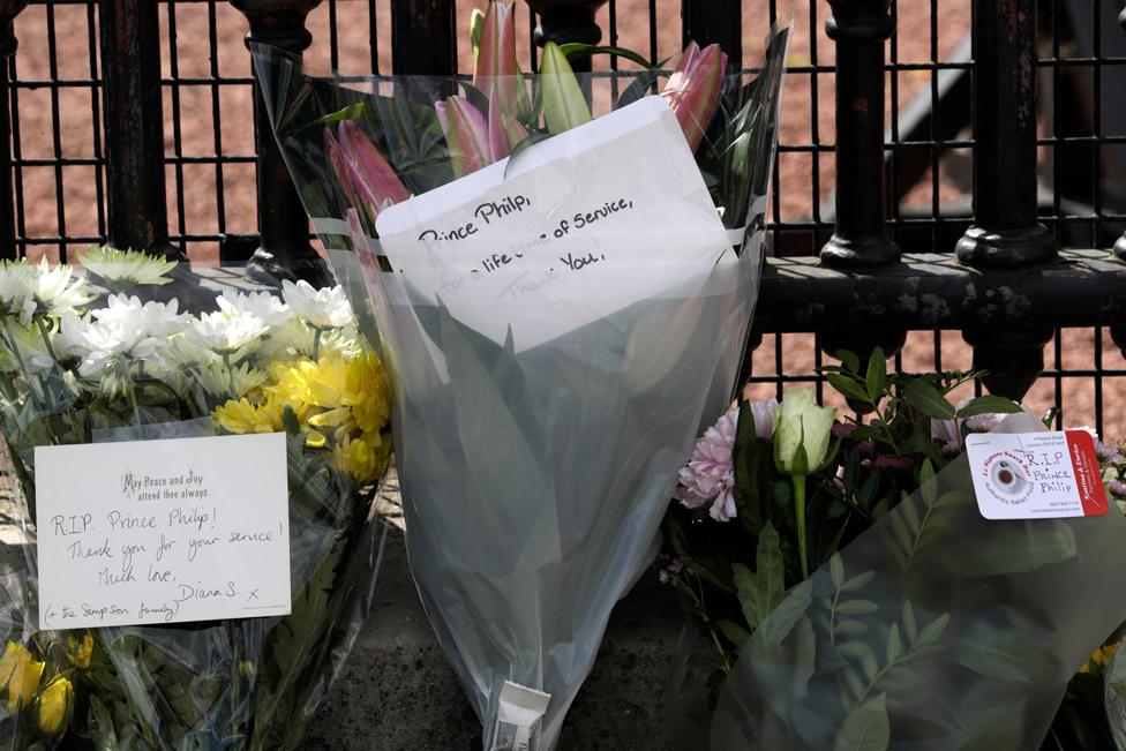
Can you estimate how long the white condolence card @ [563, 228] is? Report lengths in feet. Answer: approx. 0.6 feet
How wide does the green leaf @ [1018, 548] measure? Report lengths in feet. Answer: approx. 0.1 feet
How long is the green leaf @ [1018, 548] please? Report lengths in feet. Answer: approx. 0.2 feet
